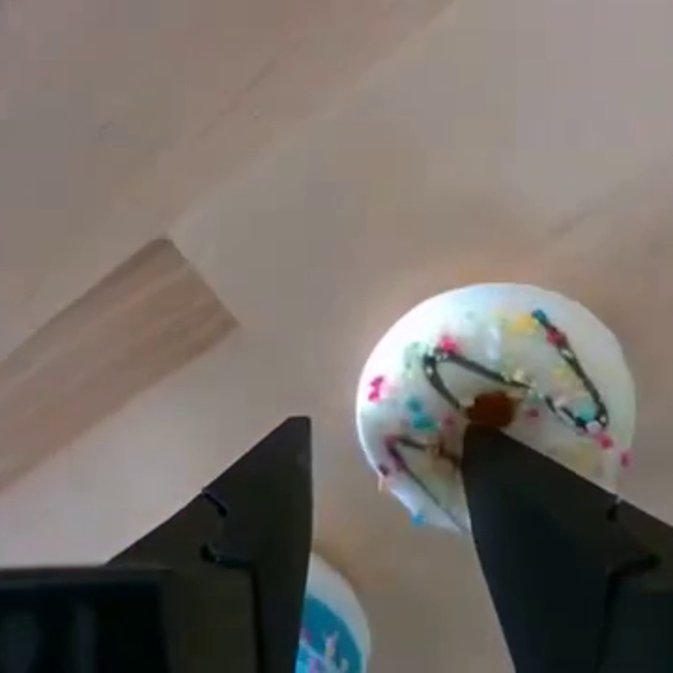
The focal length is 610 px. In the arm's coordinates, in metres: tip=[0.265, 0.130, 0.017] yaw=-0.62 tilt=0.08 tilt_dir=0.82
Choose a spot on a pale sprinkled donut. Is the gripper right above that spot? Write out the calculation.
Pale sprinkled donut: pixel (494, 404)
Where the gripper would land: (395, 438)
Gap right in the picture ≈ 0.018 m
Gap up in the picture ≈ 0.008 m
Picture right, in the arm's axes = (cos(yaw), sin(yaw)) = (cos(-0.62), sin(-0.62)) = (0.814, -0.581)
Picture up, in the arm's axes = (-sin(yaw), cos(yaw)) = (0.581, 0.814)
Move = gap right × picture right + gap up × picture up = 0.018 × (0.814, -0.581) + 0.008 × (0.581, 0.814) = (0.019, -0.004) m
Target = tip + move = (0.265, 0.130) + (0.019, -0.004) = (0.284, 0.126) m
Length of the move = √(0.019² + (-0.004)²) = 0.019 m
Lined up (within 0.02 m)? 0.019 < 0.02, so yes
